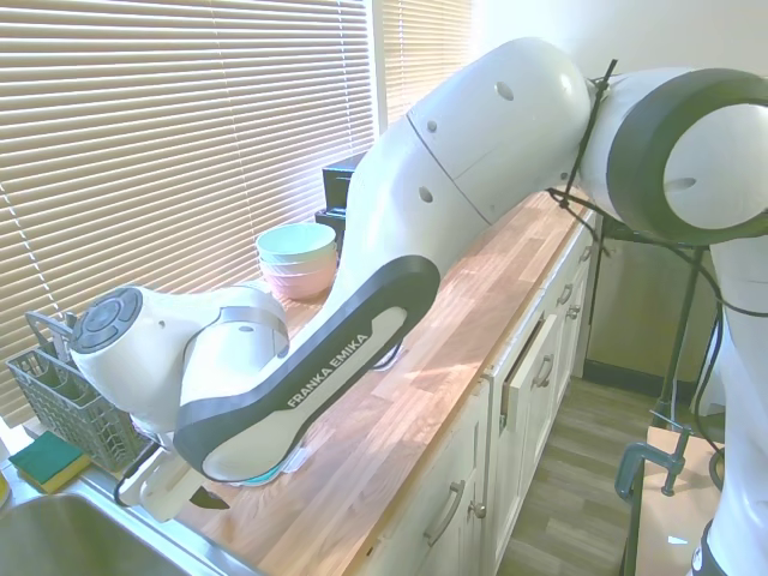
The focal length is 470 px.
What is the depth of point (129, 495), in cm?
47.8
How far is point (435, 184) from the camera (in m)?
0.323
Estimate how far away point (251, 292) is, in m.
0.448
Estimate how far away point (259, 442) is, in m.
0.359
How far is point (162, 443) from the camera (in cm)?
47.3
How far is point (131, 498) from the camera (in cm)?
47.8
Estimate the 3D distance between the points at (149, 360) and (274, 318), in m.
0.110
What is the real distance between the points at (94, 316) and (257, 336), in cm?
13.5
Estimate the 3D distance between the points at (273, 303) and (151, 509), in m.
0.260
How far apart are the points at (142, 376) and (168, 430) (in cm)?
8.3
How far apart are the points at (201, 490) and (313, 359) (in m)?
0.343
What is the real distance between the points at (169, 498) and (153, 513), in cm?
2.0
